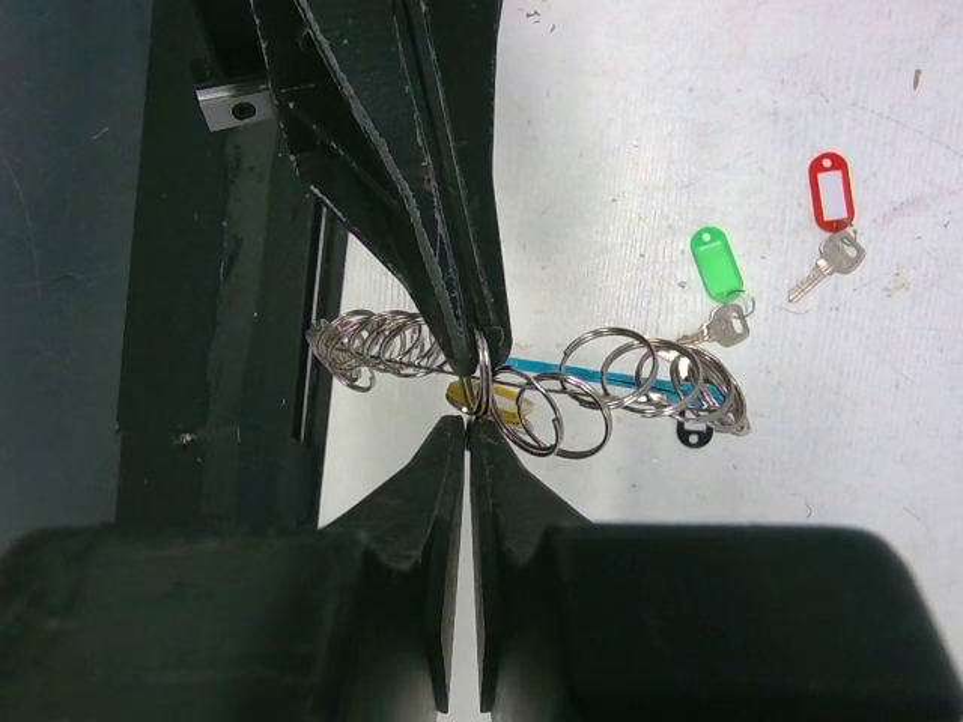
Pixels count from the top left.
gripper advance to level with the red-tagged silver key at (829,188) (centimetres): 23
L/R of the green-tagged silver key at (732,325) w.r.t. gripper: right
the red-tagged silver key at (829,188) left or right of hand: right
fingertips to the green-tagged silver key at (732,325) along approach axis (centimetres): 17
